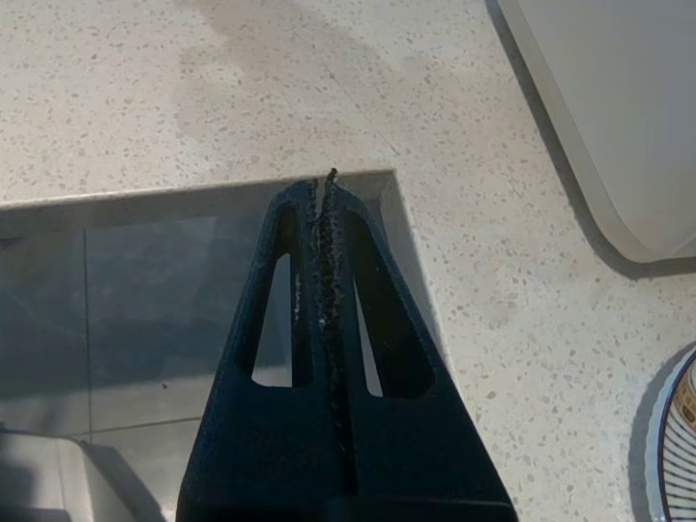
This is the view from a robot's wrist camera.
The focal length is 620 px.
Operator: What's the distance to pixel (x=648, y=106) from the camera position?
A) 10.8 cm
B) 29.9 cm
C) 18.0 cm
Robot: B)
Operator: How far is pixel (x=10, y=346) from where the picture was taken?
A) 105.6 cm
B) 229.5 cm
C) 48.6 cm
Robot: A)
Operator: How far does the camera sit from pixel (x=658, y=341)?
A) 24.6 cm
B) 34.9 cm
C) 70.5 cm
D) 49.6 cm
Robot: B)
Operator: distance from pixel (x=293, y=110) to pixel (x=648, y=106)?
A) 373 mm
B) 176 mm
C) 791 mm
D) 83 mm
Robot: B)
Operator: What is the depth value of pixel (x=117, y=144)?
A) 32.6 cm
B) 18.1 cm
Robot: A)
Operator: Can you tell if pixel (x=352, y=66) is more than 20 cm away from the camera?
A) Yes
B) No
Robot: A)
